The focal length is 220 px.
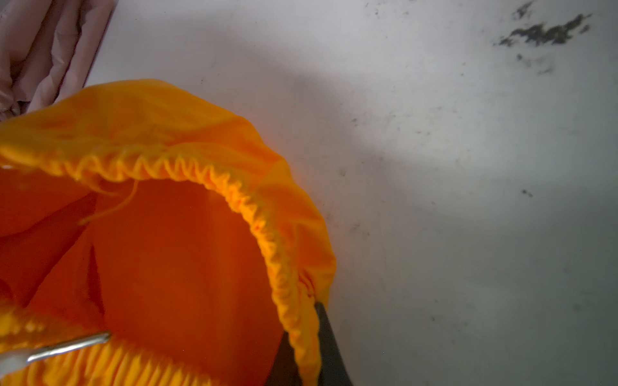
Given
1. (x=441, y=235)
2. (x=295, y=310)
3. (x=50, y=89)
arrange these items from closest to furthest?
(x=295, y=310) → (x=441, y=235) → (x=50, y=89)

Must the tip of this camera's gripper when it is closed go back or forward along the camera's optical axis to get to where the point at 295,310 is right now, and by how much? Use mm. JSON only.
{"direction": "back", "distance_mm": 21}

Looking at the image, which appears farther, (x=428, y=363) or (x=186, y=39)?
(x=186, y=39)

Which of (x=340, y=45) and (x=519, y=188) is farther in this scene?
(x=340, y=45)

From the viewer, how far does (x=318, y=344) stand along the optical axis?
0.069m

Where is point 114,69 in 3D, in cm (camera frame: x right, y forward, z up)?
(-22.8, 25.5, 13.2)

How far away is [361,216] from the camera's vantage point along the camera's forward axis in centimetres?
11.1

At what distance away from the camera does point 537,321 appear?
0.259 ft

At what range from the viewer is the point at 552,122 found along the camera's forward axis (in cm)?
8.8

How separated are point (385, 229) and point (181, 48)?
0.236 m

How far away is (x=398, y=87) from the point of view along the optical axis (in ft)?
0.378

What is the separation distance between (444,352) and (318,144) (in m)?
0.107

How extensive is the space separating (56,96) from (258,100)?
1.021 feet

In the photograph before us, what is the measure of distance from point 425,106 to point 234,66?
0.463 feet

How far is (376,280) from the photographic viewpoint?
0.337 ft

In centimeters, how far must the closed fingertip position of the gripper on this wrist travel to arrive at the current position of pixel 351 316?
2.5

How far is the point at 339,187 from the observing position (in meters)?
0.118

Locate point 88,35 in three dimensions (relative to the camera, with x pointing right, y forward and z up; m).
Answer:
(-0.279, 0.275, 0.183)

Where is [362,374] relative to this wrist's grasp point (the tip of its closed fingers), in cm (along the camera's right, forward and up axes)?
(2.6, 0.4, -2.8)

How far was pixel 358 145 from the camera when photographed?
11.8cm

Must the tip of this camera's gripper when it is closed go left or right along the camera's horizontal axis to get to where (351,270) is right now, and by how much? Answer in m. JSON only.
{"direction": "right", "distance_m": 0.023}

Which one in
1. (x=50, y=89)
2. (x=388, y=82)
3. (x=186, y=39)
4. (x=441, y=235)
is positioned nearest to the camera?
(x=441, y=235)

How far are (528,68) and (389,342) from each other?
12.8 cm

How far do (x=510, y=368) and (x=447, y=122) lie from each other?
0.095 m

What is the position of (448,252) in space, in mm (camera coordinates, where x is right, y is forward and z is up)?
(61, 94, -25)

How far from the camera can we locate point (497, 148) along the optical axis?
0.093m

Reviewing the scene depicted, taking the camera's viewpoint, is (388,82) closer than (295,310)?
No
